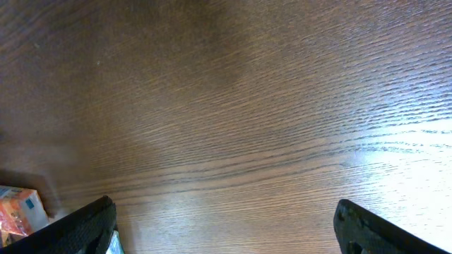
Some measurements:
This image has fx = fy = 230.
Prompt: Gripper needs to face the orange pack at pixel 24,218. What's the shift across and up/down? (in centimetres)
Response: In the wrist camera view, aligning the jaws with the orange pack at pixel 24,218 takes a move of 22.8 cm to the left and 13.2 cm down.

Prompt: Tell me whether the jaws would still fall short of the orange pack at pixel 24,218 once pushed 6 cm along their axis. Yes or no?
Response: Yes.

